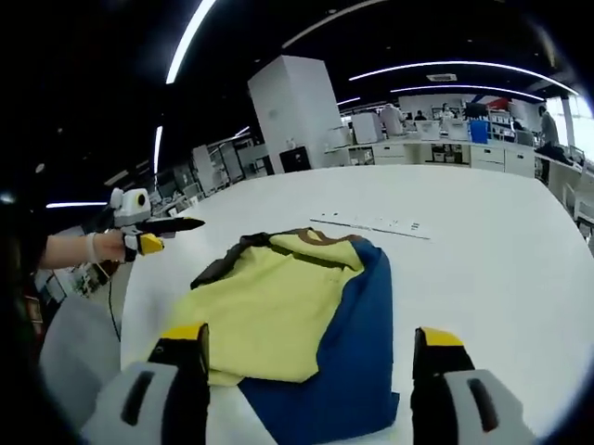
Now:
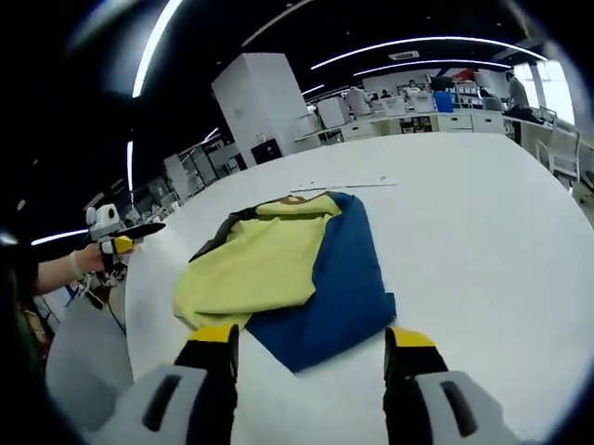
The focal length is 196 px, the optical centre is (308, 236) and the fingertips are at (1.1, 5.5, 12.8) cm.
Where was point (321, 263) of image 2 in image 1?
[330, 339]
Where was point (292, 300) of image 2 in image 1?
[291, 376]
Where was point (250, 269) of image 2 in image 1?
[251, 316]
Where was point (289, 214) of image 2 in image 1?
[305, 255]
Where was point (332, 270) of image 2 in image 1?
[341, 349]
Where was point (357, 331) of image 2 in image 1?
[356, 427]
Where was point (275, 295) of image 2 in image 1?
[272, 361]
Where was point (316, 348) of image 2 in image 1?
[312, 435]
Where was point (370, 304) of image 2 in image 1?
[373, 402]
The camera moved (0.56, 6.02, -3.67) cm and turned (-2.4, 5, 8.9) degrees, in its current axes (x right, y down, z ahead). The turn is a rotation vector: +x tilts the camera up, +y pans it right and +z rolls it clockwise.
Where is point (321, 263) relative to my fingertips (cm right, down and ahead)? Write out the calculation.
Same point in image 1: (330, 339)
Lens distortion: too large to triangulate
Estimated depth ≈ 21.6 cm
Right of the camera = (x - centre x) · depth / focal length = (321 - 308) · 21.6 / 196 = 1.4 cm
Down from the camera = (y - centre y) · depth / focal length = (263 - 236) · 21.6 / 196 = 3.0 cm
From the fingertips = (right, down, depth) - fingertips = (1.4, 3.0, 21.6) - (1.1, 5.5, 12.8) = (0.3, -2.5, 8.8) cm
Between the fingers? no
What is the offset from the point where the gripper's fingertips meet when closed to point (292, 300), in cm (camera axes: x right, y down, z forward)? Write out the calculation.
Same point in image 1: (291, 376)
Lens distortion: too large to triangulate
Estimated depth ≈ 19.2 cm
Right of the camera ≈ -1.6 cm
Down from the camera ≈ 6.5 cm
From the fingertips = (right, down, depth) - fingertips = (-1.6, 6.5, 19.2) - (1.1, 5.5, 12.8) = (-2.7, 1.0, 6.4) cm
Between the fingers? no
